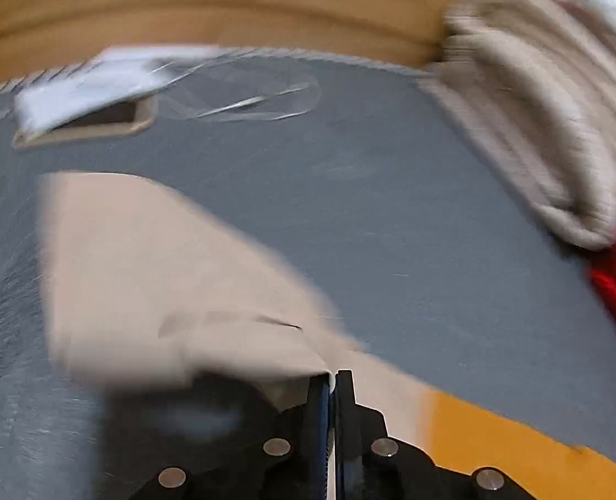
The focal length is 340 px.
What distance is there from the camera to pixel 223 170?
1.069ft

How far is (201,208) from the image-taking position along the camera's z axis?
0.29m

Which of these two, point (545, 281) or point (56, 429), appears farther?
point (545, 281)

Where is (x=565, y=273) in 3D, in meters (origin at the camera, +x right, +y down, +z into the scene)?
(0.421, 0.027, 0.442)

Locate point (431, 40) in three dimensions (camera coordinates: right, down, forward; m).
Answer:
(0.289, -0.529, 0.690)

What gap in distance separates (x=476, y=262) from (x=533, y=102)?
0.40 meters

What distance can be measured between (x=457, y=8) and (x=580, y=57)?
0.31m

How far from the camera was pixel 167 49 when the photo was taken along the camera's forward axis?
0.46 m

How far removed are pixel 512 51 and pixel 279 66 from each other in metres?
0.46

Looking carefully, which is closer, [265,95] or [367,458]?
[367,458]

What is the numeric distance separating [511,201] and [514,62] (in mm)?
286

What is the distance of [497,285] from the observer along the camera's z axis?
0.36m

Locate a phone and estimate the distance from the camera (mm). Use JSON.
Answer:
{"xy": [86, 127], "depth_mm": 306}

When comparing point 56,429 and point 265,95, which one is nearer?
point 56,429

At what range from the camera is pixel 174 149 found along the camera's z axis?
320 millimetres

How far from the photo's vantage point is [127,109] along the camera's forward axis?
1.117ft

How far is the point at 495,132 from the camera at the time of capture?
0.58 meters

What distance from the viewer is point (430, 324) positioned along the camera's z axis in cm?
29.1
